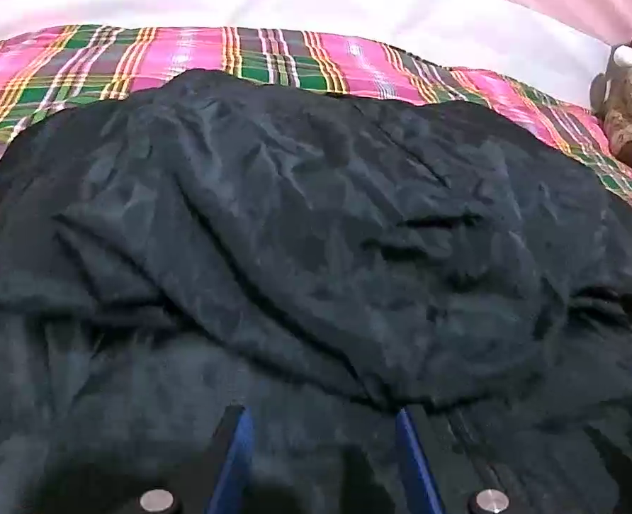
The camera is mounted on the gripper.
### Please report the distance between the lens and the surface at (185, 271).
18.1 centimetres.

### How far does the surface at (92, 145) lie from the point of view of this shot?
22.3 centimetres.

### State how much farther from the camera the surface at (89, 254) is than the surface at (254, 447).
3.1 centimetres.

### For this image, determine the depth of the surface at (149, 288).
17.3 centimetres.

